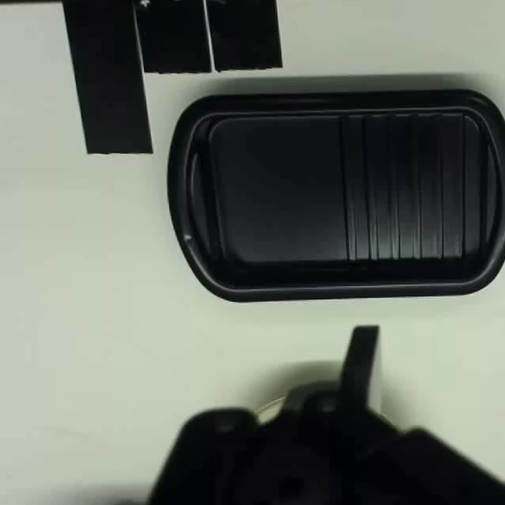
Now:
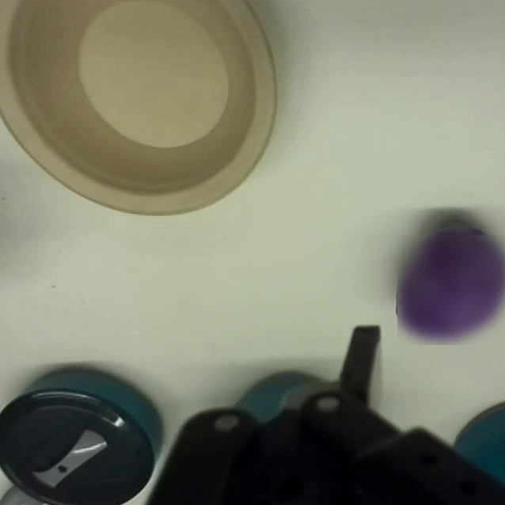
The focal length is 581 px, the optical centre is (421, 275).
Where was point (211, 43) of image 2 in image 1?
hidden
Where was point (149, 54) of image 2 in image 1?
hidden
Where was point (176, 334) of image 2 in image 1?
out of view
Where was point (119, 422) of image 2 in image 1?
out of view
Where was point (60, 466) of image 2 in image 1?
out of view
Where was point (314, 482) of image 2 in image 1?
on the gripper
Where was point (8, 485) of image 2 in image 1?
out of view
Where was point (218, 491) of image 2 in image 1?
on the gripper
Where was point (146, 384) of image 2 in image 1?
out of view
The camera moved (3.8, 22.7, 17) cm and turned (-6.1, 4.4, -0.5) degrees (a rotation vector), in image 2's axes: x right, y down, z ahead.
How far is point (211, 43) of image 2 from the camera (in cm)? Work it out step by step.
Match in image 1: hidden, so can't triangulate
Estimated depth ≈ 35.4 cm
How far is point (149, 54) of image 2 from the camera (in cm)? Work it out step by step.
Match in image 1: hidden, so can't triangulate
Estimated depth ≈ 35.5 cm
